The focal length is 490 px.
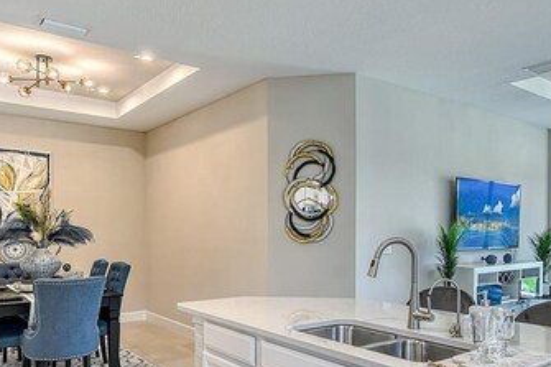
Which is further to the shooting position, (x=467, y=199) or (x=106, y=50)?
(x=467, y=199)

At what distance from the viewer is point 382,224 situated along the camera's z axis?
447 centimetres

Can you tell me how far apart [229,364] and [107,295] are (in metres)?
2.17

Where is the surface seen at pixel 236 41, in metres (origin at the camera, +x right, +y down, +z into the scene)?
(-0.29, -1.02, 3.67)

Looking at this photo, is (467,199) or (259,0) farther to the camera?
(467,199)

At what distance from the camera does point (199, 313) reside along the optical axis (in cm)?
248

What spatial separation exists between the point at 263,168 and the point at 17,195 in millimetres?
3351

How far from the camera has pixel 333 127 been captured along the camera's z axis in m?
4.40

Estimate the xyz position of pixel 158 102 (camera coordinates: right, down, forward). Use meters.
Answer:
(-1.30, -0.87, 5.49)

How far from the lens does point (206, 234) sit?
5423mm

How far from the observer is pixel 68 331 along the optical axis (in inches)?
136

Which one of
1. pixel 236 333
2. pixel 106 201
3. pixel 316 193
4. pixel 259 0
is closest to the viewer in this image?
pixel 236 333

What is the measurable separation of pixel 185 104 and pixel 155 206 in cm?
175

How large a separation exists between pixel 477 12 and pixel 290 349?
248 centimetres

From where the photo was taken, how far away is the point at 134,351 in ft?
16.4

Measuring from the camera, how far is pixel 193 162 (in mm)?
5739

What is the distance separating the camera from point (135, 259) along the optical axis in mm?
6744

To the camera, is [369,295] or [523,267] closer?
[369,295]

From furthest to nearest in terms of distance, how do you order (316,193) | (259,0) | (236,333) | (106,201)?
(106,201) → (316,193) → (259,0) → (236,333)

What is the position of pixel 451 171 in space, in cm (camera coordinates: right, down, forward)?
(188, -11, 523)

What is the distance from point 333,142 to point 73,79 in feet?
9.58

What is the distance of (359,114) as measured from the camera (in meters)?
4.36

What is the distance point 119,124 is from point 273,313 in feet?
15.8
